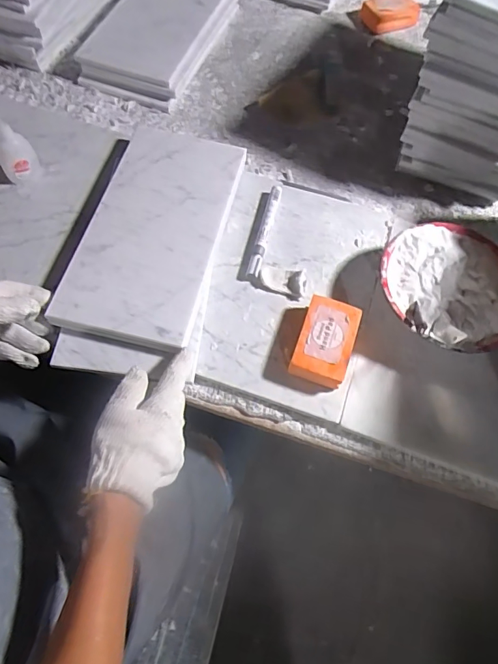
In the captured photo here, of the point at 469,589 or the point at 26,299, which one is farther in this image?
the point at 469,589

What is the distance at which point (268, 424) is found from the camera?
0.493m

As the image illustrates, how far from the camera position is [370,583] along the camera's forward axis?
112.7cm

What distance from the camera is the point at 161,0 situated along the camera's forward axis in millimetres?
811

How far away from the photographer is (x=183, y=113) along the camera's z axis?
696 mm

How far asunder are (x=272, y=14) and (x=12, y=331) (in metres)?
0.747

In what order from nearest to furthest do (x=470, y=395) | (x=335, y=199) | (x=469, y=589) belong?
(x=470, y=395), (x=335, y=199), (x=469, y=589)

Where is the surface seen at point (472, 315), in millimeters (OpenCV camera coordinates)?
(246, -18, 495)

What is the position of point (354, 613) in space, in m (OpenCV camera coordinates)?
(0.260, 0.690, 1.108)

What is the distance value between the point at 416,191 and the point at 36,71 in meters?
0.626

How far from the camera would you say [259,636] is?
1.116 meters

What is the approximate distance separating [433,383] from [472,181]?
310mm

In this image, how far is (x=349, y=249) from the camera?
586 mm

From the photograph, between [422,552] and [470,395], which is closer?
[470,395]

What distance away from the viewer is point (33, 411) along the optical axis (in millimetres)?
519

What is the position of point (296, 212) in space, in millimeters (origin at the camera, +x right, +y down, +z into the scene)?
(65, -161, 605)

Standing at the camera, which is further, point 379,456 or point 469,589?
point 469,589

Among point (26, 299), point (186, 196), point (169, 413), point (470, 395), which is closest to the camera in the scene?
point (169, 413)

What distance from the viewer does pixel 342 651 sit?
1.083 metres

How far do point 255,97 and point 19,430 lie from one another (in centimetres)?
59.4

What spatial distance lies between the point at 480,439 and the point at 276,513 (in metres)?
0.815

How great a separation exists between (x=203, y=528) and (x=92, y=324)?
281 millimetres

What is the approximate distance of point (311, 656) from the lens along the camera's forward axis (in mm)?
1086
